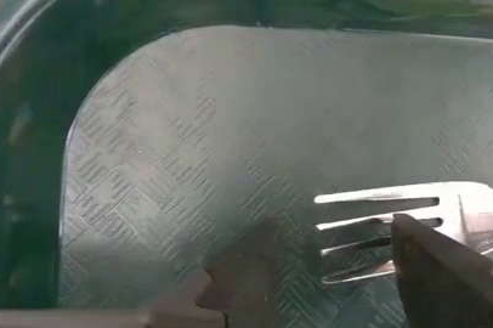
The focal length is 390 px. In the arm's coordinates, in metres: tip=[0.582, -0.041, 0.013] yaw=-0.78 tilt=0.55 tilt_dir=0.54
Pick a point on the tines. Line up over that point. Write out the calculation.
Tines: at (377, 219)
Where the gripper would land: (328, 233)
Error right in the picture ≈ 0.015 m
Error up in the picture ≈ 0.003 m
Picture right, in the arm's axes = (cos(yaw), sin(yaw)) = (cos(-0.78), sin(-0.78)) = (0.711, -0.703)
Picture up, in the arm's axes = (-sin(yaw), cos(yaw)) = (0.703, 0.711)
Move = error right × picture right + error up × picture up = 0.015 × (0.711, -0.703) + 0.003 × (0.703, 0.711) = (0.013, -0.008) m
Target = tip + move = (0.582, -0.041) + (0.013, -0.008) = (0.595, -0.049) m
Distance to move = √(0.013² + (-0.008)²) = 0.015 m
Lined up before the move (within 0.02 m)? 0.015 < 0.02, so yes
